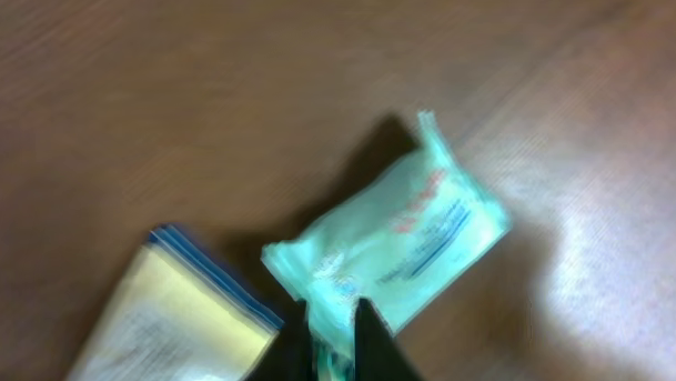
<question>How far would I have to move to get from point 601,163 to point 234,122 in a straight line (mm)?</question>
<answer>251 mm</answer>
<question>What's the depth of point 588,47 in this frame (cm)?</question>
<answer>25.1 cm</answer>
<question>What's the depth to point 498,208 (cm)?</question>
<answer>23.3 cm</answer>
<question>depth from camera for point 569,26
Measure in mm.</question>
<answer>246 mm</answer>
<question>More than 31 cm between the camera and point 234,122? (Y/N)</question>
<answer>N</answer>
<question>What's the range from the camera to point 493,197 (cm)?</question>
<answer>23.2 cm</answer>
